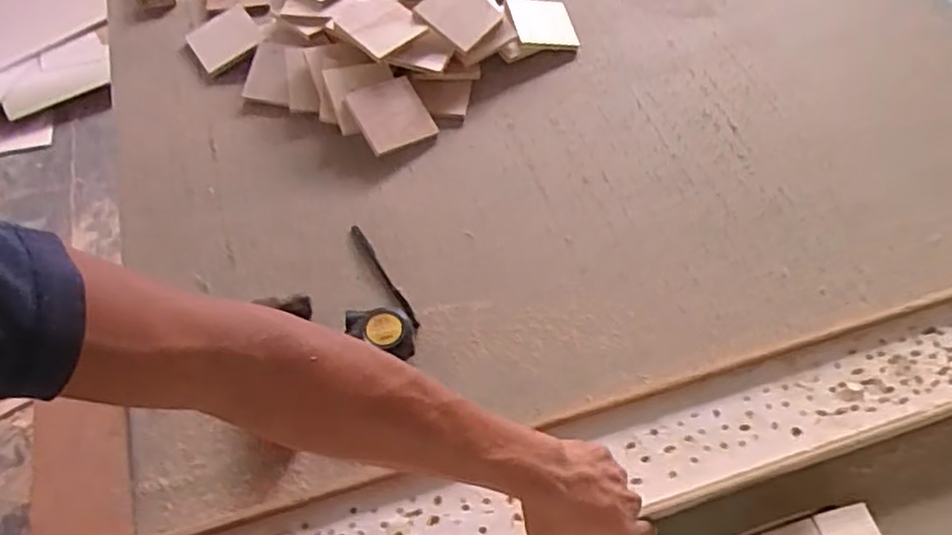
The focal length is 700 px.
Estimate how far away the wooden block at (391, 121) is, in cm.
88.4
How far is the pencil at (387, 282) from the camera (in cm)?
77.4
